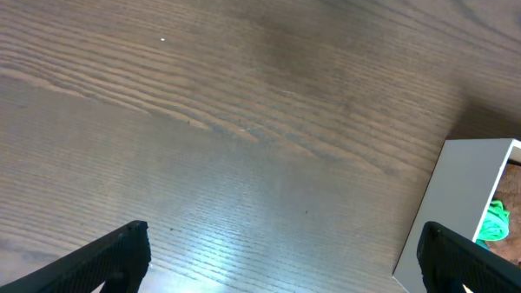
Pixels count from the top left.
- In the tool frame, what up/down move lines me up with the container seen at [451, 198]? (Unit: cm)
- down: 12.3 centimeters
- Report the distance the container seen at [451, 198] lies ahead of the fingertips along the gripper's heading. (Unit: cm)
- 17.6 centimeters
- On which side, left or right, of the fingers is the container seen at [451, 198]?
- right
